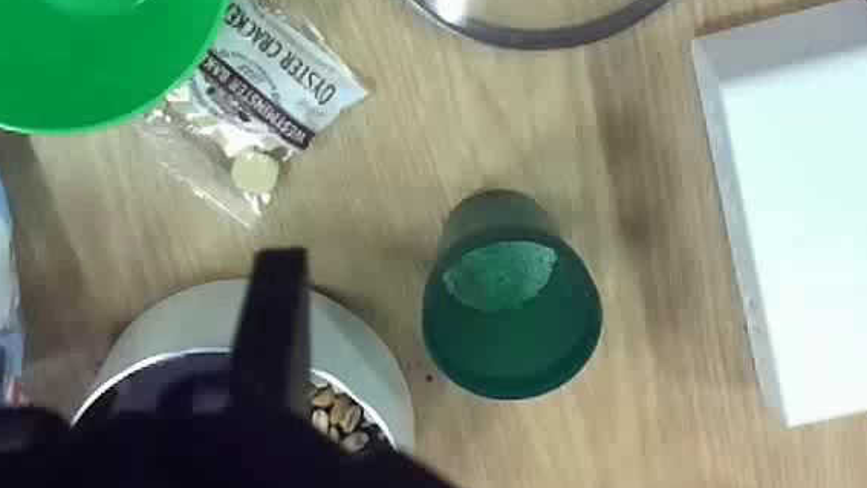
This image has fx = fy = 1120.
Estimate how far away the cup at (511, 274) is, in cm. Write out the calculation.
Real span ≈ 9.5 cm
Edge pixels: (511, 191), (511, 398)
Span in the image = 398 - 191 = 207 px
Depth = focal length × real span / span in the image = 1120 × 9.5 / 207 = 51.4 cm
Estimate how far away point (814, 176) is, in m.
0.484
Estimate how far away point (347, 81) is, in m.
0.517
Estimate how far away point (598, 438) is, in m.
0.597
